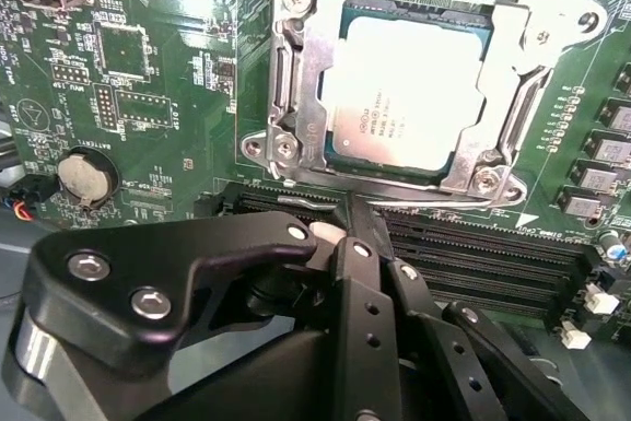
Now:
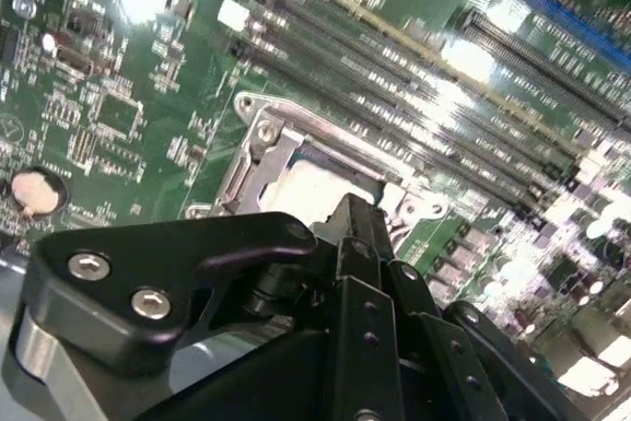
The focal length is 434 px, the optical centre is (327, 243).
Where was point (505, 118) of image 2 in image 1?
out of view
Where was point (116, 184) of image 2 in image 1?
[157, 140]
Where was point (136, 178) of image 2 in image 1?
[173, 126]
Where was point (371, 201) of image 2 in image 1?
[477, 46]
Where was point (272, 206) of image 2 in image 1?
[339, 102]
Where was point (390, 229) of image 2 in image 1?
[518, 80]
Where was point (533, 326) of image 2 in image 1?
out of view
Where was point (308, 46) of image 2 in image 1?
out of view
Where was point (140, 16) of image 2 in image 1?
out of view
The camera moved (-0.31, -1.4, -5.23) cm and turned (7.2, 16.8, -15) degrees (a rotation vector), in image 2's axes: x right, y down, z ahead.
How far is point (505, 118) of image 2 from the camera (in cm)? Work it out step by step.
Same point in image 1: out of view, so can't triangulate
Depth by eye: about 17.9 cm
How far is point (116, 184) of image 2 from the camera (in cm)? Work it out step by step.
Same point in image 1: (157, 140)
Lens distortion: small
With the camera's turn undone = (157, 140) rotated by (-7.2, -16.8, 15) degrees = (29, 120)
Disparity in x = 29 - 116 = -87 px
Pixels from centre = 29 - 327 = -298 px
Depth = (focal length * move right - pixels from centre * move ahead) / disparity = (434 * (-0.31) - (-298) * (-5.23)) / (-87) = (-134.54 - 1558.54) / (-87) = -1693.08 / (-87) = 19.5 cm
